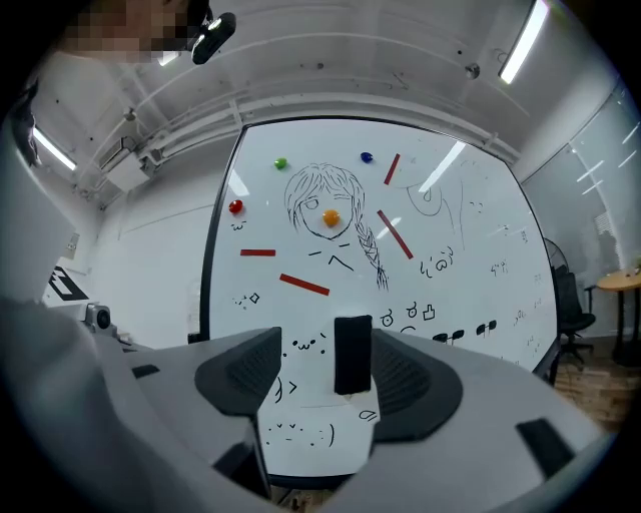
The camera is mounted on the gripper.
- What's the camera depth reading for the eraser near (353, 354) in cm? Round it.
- ~18 centimetres.
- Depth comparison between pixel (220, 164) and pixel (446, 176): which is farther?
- Pixel (220, 164).
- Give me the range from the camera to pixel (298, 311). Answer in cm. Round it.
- ~22 centimetres.
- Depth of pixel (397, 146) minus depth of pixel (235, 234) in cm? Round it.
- ~8 centimetres.
